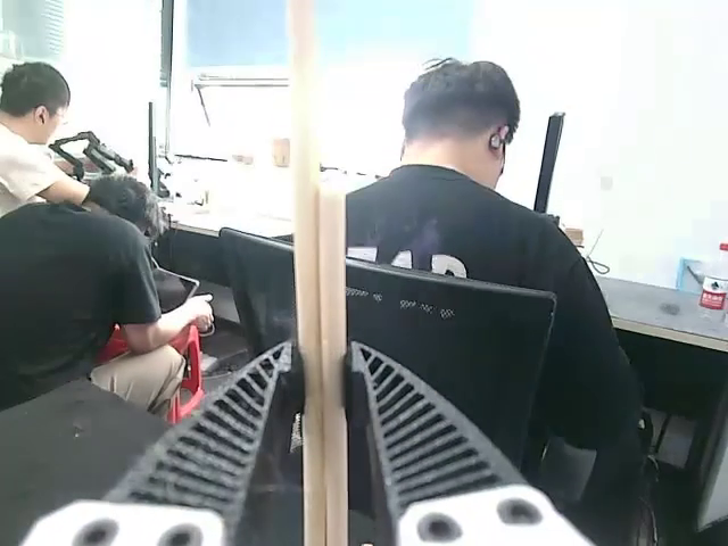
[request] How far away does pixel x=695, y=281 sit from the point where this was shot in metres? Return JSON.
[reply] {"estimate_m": 1.69}
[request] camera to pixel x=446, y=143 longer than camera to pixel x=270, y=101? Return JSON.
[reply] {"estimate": false}
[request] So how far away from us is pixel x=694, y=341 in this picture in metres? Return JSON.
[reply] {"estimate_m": 1.27}
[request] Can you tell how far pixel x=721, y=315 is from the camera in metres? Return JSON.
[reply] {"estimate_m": 1.42}
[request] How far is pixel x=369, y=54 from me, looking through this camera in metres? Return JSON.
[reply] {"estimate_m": 2.13}
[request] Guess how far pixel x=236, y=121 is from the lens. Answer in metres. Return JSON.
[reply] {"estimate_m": 2.32}
